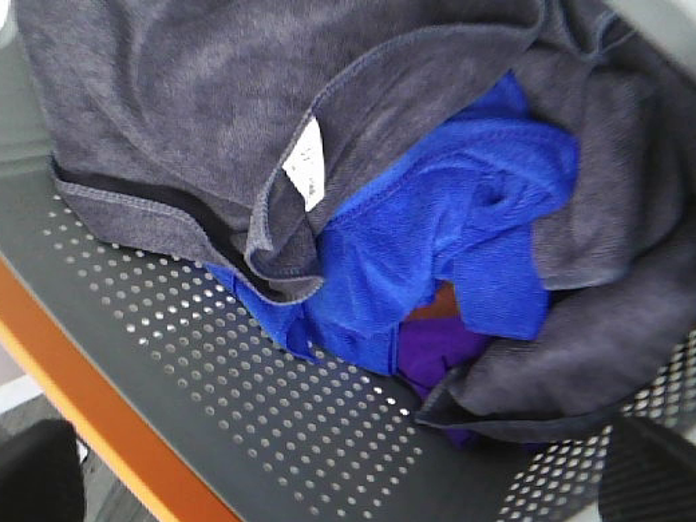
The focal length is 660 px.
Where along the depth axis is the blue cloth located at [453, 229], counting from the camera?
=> Around 32.2 centimetres
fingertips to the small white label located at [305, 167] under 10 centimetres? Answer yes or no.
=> No
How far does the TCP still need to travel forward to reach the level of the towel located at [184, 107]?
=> Around 24.4 centimetres
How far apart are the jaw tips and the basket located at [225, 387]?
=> Around 24.3 centimetres
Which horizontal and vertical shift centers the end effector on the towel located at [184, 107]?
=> Left by 7.6 centimetres; up by 4.1 centimetres
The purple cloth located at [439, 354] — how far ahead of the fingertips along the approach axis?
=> Around 24.7 centimetres
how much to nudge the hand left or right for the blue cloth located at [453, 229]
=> Right by 5.7 centimetres
